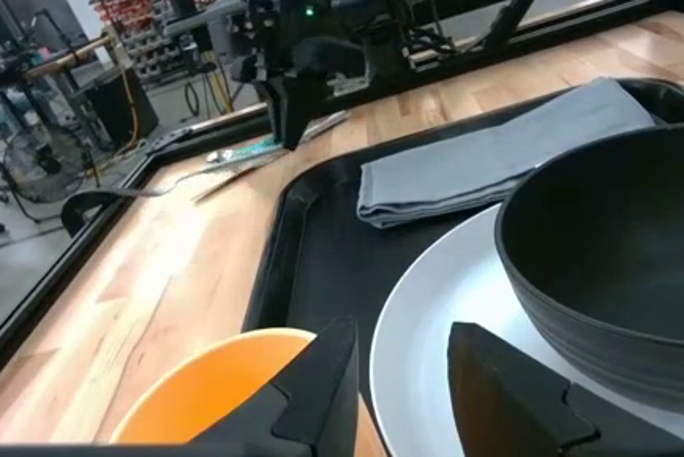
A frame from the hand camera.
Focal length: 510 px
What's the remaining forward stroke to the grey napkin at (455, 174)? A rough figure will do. 32 cm
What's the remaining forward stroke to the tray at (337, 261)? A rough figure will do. 26 cm
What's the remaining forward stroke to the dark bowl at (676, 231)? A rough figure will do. 15 cm
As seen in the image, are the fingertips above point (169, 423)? yes
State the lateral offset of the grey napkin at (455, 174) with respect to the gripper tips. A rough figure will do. 7 cm right
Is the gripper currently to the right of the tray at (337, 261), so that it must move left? yes
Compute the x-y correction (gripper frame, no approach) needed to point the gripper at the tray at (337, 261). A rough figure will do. 3 cm left, then 8 cm down
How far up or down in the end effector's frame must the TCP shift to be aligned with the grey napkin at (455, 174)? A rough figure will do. 3 cm down
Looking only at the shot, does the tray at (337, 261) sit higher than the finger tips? yes
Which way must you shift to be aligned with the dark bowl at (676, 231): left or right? right
